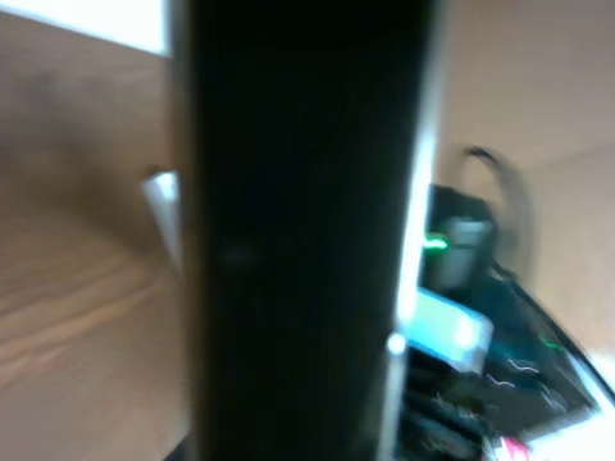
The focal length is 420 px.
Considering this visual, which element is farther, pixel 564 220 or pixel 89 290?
pixel 564 220

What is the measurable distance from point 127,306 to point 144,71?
1.240 ft

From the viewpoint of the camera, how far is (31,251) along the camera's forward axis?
367 mm

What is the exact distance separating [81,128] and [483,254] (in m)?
0.45

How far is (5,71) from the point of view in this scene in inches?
15.66

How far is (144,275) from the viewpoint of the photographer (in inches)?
19.44

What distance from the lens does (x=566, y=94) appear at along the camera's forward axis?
753mm

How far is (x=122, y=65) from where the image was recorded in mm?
579

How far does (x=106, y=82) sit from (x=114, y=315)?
31.2cm

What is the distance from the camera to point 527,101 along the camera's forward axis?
2.549 feet

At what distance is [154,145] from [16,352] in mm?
349

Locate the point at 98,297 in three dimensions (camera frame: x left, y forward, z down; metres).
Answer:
(0.220, 0.422, 0.071)

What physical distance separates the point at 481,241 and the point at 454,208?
0.02 metres

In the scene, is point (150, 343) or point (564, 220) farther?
point (564, 220)

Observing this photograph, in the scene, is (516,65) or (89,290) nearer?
(89,290)

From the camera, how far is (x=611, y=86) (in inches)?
28.77

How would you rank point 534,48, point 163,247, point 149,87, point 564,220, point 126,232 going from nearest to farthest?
1. point 126,232
2. point 163,247
3. point 149,87
4. point 534,48
5. point 564,220

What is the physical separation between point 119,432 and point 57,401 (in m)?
0.08

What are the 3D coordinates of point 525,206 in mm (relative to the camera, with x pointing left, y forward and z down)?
(-414, 819, -45)

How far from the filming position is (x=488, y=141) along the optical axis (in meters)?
0.81

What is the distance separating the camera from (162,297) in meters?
0.51

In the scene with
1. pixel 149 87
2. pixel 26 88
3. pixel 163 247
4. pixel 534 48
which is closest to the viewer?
pixel 26 88

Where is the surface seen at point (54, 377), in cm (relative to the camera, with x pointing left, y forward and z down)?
(22.5, 35.2, 13.0)
